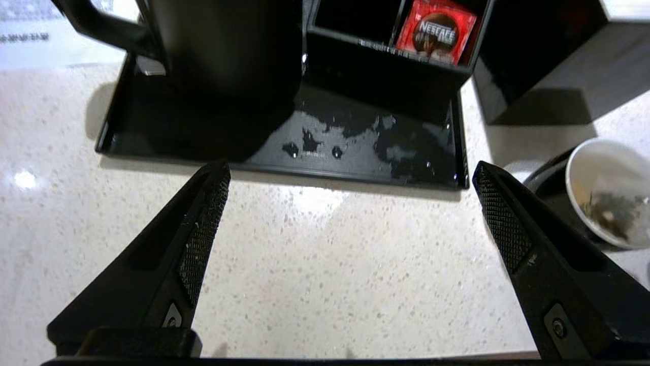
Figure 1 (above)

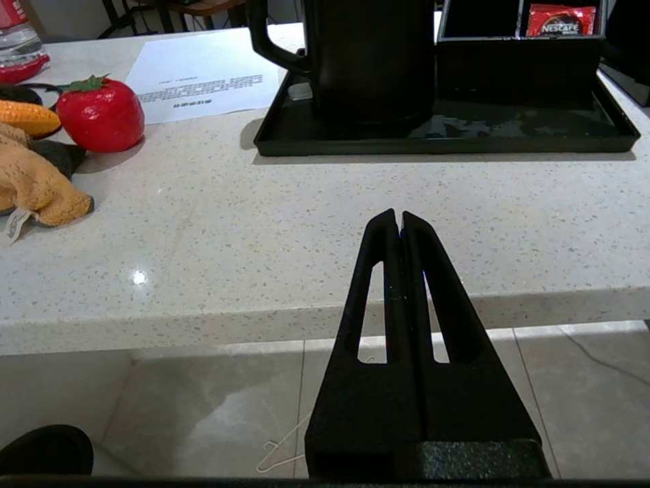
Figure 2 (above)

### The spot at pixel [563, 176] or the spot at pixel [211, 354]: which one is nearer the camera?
Between the spot at pixel [563, 176] and the spot at pixel [211, 354], the lens is nearest to the spot at pixel [563, 176].

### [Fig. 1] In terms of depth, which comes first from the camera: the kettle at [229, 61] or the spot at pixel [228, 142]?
Of the kettle at [229, 61] and the spot at pixel [228, 142], the one in front from the camera's view is the kettle at [229, 61].

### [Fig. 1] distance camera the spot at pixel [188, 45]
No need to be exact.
In camera coordinates, the spot at pixel [188, 45] has a depth of 25 cm.

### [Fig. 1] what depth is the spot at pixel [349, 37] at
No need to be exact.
Looking through the camera, the spot at pixel [349, 37] is about 31 cm away.

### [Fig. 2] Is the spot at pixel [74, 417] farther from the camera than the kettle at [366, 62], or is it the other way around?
From the camera's viewpoint, the farther of the spot at pixel [74, 417] and the kettle at [366, 62] is the spot at pixel [74, 417].

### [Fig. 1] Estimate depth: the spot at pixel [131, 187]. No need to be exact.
From the lens, the spot at pixel [131, 187] is about 30 cm away.

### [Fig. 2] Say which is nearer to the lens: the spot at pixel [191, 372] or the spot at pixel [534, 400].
When the spot at pixel [191, 372] and the spot at pixel [534, 400] are compared by distance to the camera, the closer is the spot at pixel [534, 400].

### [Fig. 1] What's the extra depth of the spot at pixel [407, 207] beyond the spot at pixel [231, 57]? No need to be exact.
Depth-wise, the spot at pixel [407, 207] exceeds the spot at pixel [231, 57] by 7 cm.

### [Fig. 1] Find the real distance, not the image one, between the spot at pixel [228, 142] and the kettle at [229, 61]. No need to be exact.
A string stretched from the spot at pixel [228, 142] to the kettle at [229, 61] would measure 9 cm.

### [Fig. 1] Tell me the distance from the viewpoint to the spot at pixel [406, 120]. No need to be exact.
In camera coordinates, the spot at pixel [406, 120] has a depth of 36 cm.

